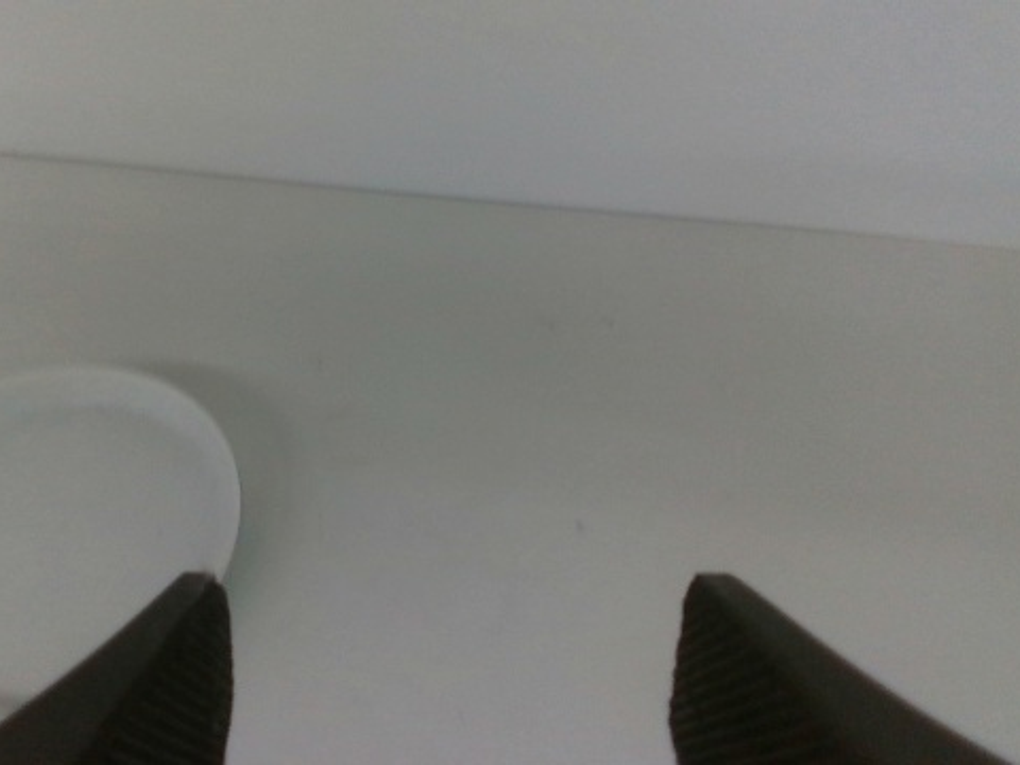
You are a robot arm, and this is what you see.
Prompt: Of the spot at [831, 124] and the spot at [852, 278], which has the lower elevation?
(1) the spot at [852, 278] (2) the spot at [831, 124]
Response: 1

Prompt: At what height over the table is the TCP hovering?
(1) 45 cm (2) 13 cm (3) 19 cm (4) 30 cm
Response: 4

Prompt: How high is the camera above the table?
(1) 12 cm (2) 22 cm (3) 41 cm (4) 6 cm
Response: 3

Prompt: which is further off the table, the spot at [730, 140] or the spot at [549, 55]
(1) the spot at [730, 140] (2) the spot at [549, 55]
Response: 2

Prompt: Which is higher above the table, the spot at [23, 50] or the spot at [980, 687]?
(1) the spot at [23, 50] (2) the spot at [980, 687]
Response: 1

